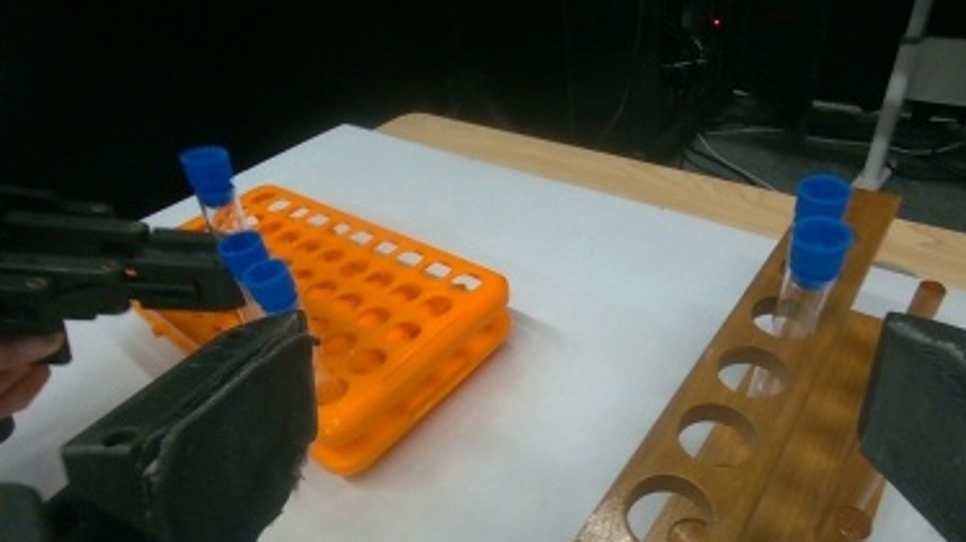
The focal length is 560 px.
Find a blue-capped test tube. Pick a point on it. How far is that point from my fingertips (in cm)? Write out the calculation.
Where the fingertips would meet: pixel (573, 334), depth ≈ 11.2 cm
Blue-capped test tube: pixel (207, 166), depth ≈ 20.6 cm
Forward = object depth - fingertip depth = 20.6 - 11.2 = 9.4 cm
Right of the fingertips ≈ -12.7 cm
Down from the fingertips ≈ -5.6 cm
Straight-line distance = √(forward² + right² + down²) = √(9.4² + (-12.7)² + (-5.6)²) = 16.8 cm
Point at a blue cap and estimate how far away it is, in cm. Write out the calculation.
Position in the image: (820, 233)
Opposite edges: (816, 288), (823, 217)
Size in pixels = √((823 - 816)² + (288 - 217)²) = 71 px
Real size ≈ 2.2 cm
Depth = focal length · real size / size in pixels = 560 · 2.2 / 71 = 17.4 cm
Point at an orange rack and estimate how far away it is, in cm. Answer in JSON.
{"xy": [406, 305], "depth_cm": 28.7}
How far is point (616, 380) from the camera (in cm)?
29.7
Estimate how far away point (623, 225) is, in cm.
41.1
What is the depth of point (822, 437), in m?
0.24
